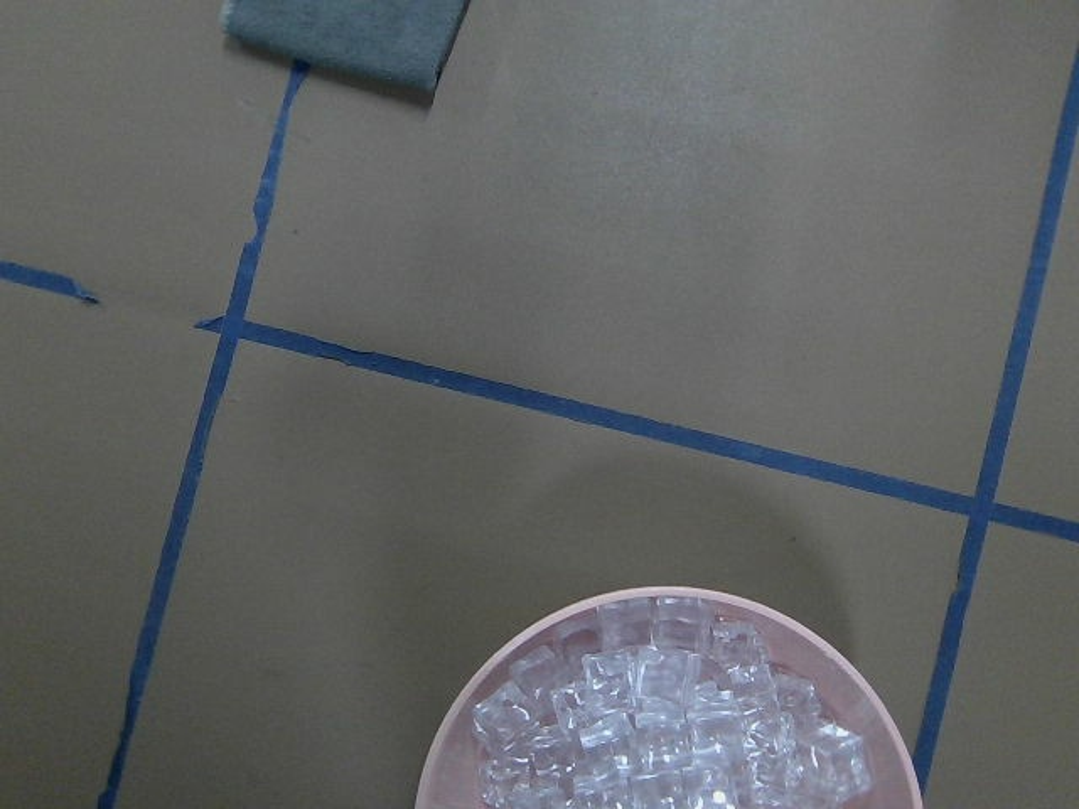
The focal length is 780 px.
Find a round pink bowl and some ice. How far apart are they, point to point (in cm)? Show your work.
Round pink bowl: pixel (447, 782), depth ≈ 33.5 cm
Ice: pixel (624, 619), depth ≈ 34.7 cm
Offset in the image plane ≈ 10.2 cm
Depth offset = 34.7 − 33.5 = 1.2 cm
Straight-line distance = √(offset in the image plane² + depth offset²) = √(10.2² + 1.2²) = 10.3 cm
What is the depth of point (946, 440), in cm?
40.5
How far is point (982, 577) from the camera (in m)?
0.402
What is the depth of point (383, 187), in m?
0.417
